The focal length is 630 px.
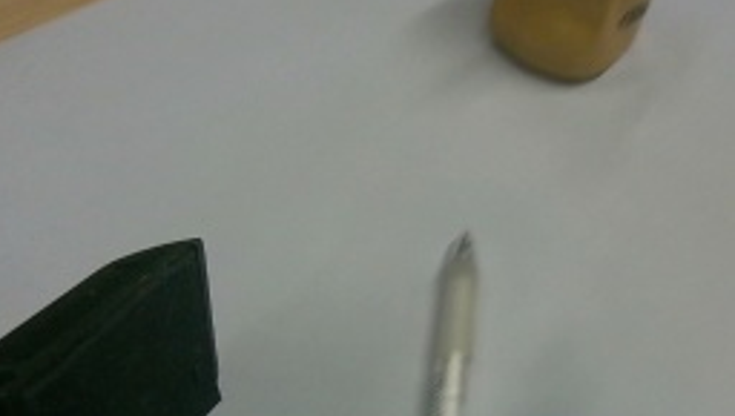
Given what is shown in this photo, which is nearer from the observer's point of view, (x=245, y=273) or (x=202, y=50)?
(x=245, y=273)

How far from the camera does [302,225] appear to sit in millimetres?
240

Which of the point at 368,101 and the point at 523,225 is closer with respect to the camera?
the point at 523,225

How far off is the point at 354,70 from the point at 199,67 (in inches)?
2.75

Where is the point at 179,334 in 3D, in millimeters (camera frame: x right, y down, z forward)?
(-24, 16, 83)

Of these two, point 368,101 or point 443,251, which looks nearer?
point 443,251

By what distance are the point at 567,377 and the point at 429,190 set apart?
9.3 cm

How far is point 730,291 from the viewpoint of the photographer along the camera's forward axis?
21.7 centimetres

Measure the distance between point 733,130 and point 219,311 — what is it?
9.49 inches

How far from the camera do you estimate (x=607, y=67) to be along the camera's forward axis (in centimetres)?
29.3

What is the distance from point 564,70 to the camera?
288 millimetres

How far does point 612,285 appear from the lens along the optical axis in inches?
8.66

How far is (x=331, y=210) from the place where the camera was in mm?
245

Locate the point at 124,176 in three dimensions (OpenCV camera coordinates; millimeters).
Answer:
(-92, -12, 257)

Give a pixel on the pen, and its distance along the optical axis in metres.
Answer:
[446, 414], 0.187 metres

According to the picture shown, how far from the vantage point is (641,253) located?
0.752ft

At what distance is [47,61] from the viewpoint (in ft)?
0.993

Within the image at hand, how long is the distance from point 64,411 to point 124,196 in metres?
0.196
